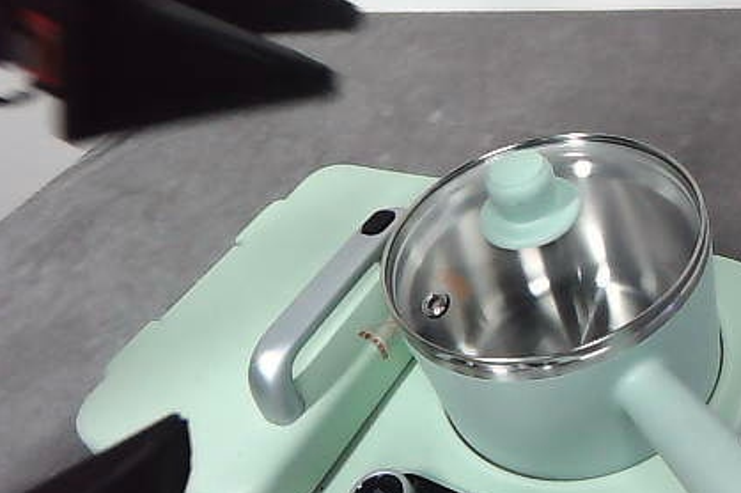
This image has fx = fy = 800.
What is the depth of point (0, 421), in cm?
62.2
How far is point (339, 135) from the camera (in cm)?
80.3
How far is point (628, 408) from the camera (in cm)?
34.3
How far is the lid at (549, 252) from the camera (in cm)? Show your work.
Actual span ≈ 15.3 cm
Edge pixels: (394, 311), (699, 196)
Span in pixels = √((699 - 394)² + (311 - 196)²) = 326 px
Distance from the camera = focal length × actual span / span in pixels = 800 × 15.3 / 326 = 37.5 cm
